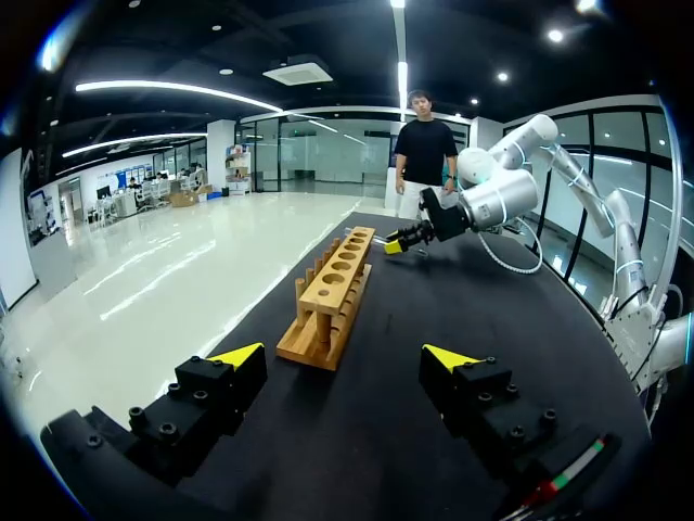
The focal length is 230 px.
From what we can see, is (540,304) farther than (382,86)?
No

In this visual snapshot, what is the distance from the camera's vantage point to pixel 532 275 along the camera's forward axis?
46.7 centimetres

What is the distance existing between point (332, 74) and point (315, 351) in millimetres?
4387

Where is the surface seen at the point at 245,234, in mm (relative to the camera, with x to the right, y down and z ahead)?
(-1583, -446, 3115)

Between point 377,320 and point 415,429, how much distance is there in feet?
0.55

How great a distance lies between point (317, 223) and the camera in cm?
350.6

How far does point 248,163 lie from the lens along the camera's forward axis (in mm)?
5249

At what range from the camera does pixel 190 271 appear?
2074mm

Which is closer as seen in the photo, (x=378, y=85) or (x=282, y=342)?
(x=282, y=342)

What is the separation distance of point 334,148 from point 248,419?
6.08m

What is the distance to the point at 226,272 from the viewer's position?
210.6 centimetres

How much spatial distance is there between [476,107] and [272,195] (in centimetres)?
512.7

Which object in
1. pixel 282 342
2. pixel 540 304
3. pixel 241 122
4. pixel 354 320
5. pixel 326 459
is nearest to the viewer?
pixel 326 459

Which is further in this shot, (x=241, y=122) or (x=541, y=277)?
(x=241, y=122)

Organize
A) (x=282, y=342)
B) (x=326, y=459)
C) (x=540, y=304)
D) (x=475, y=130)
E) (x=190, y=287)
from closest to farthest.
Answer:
(x=326, y=459) < (x=282, y=342) < (x=540, y=304) < (x=190, y=287) < (x=475, y=130)

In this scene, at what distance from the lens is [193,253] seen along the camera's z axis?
249.0cm

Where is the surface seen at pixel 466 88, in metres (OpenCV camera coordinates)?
(2.004, -3.088, 2.719)

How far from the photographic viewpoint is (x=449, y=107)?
3728 mm

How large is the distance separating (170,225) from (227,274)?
2.95 m

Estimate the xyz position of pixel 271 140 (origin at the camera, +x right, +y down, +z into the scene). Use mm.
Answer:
(-2214, -3416, 5332)

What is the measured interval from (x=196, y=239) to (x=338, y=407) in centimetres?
366.1

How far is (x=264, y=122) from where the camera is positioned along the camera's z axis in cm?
511.5

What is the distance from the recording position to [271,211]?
4156 millimetres
